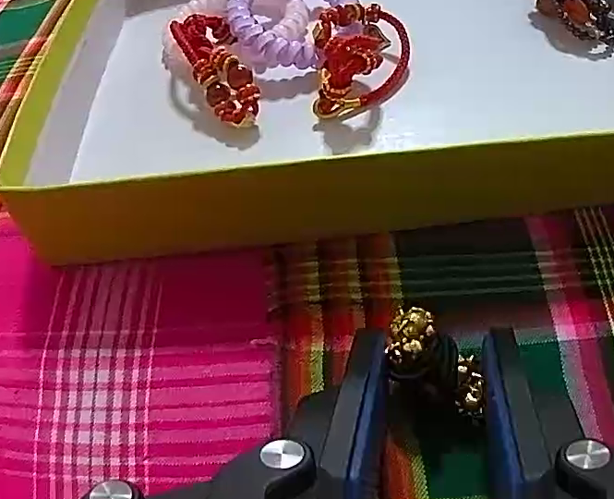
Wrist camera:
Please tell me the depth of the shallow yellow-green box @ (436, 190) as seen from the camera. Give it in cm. 13.5 cm.
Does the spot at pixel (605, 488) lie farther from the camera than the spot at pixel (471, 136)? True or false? False.
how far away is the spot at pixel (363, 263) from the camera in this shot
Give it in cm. 14.6 cm.
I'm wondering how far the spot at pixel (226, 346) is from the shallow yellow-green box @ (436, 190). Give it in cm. 6.4 cm.
